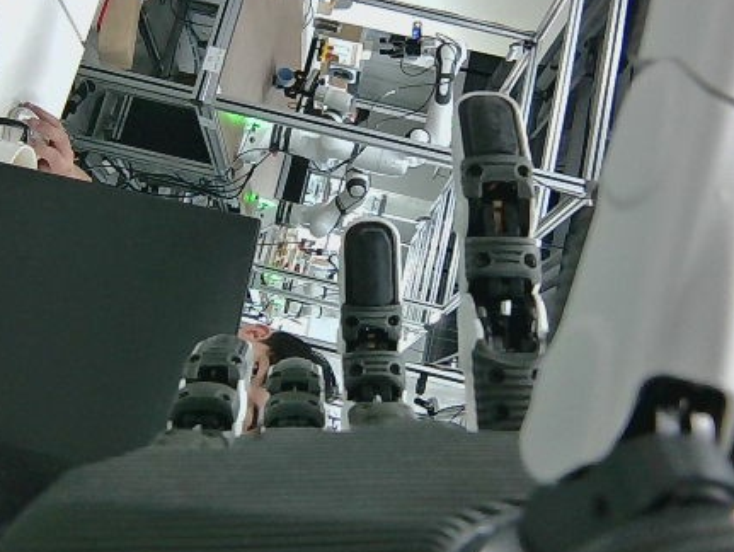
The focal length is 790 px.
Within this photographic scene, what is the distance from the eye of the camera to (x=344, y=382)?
23.1 centimetres

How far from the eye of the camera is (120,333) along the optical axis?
23.80 inches

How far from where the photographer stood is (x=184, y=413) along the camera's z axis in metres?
0.19

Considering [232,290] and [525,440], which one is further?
[232,290]

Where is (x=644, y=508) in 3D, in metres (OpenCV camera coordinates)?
(0.025, 0.021, 0.074)

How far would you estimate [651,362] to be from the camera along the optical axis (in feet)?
0.27

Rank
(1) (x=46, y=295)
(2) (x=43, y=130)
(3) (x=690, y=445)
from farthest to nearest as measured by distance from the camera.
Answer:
(2) (x=43, y=130), (1) (x=46, y=295), (3) (x=690, y=445)

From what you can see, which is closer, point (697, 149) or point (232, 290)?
point (697, 149)

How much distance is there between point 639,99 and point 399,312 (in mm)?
152

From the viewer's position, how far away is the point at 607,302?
8.6cm

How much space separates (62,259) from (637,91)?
1.891 feet

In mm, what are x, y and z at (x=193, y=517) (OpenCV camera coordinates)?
(-18, 25, 82)

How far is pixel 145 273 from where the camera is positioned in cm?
60.3

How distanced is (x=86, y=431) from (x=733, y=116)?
599mm

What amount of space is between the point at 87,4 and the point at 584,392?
1.25m

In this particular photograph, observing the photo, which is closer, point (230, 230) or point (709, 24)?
point (709, 24)

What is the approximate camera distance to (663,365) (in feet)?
0.27

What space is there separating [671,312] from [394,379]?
0.15 meters

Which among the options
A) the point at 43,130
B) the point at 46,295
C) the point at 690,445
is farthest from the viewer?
the point at 43,130

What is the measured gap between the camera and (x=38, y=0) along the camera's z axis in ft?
3.32

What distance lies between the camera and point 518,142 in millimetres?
223

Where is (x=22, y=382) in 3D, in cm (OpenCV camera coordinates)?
(-26.7, 8.3, 60.3)
